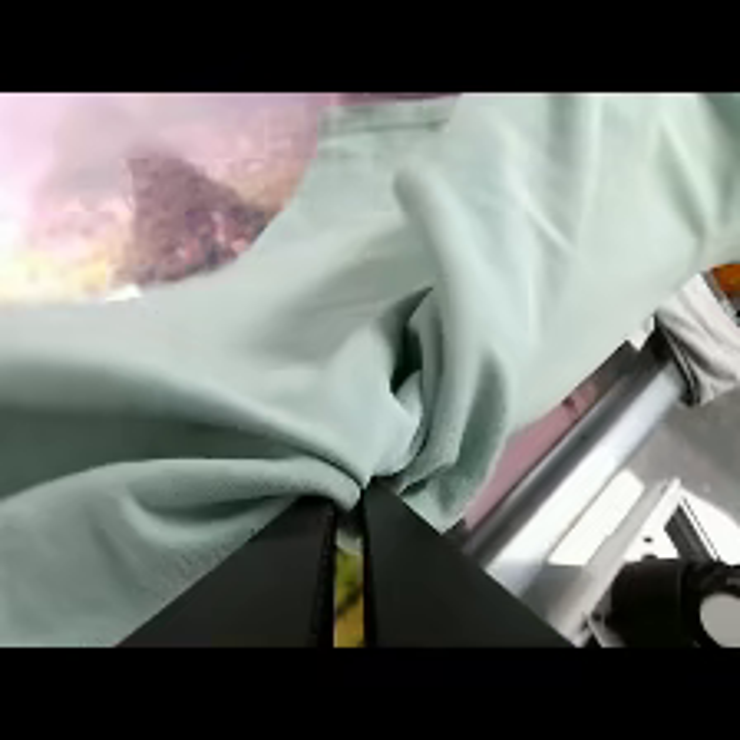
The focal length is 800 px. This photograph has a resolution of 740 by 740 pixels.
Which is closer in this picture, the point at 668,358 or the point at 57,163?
the point at 57,163

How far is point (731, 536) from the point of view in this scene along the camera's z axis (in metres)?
0.964

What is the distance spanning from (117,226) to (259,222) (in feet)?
0.412

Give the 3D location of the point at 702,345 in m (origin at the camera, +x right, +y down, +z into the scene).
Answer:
(0.449, -0.047, 0.997)

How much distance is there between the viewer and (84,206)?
57.1cm

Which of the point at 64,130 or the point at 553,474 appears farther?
the point at 553,474

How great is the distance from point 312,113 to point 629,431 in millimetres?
496

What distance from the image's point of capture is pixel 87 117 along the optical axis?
0.594 m

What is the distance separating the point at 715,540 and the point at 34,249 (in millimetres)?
797

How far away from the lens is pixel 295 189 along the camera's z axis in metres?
0.685

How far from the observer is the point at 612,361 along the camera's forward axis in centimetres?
93.4

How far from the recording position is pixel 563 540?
2.565ft

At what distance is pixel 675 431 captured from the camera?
96.6 cm

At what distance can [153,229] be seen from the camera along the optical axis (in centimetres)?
60.0

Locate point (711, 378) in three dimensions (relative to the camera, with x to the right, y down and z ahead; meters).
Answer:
(0.466, -0.006, 1.008)

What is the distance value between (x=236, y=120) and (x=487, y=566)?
1.474 ft

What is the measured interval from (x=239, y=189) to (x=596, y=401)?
1.549ft

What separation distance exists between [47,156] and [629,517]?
67.3 cm

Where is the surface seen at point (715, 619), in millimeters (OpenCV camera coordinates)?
(319, 204, 683)

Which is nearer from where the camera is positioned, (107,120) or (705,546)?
(107,120)

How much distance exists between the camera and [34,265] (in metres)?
0.538
